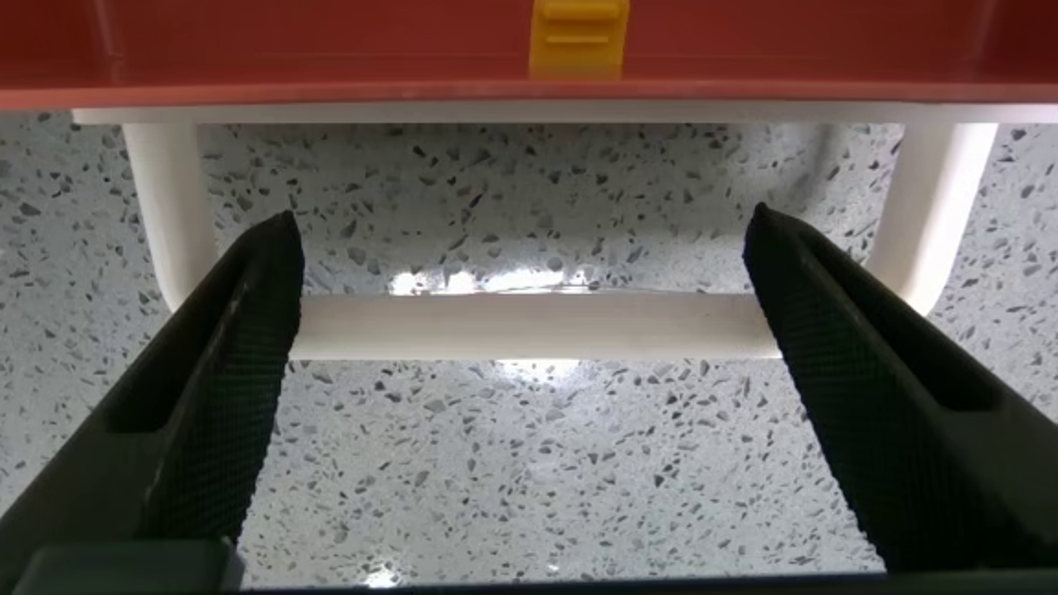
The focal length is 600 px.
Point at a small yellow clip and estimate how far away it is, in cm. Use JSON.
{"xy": [577, 15], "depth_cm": 9.1}
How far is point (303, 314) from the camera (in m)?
0.121
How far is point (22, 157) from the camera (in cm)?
13.6
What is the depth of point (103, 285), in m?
0.148
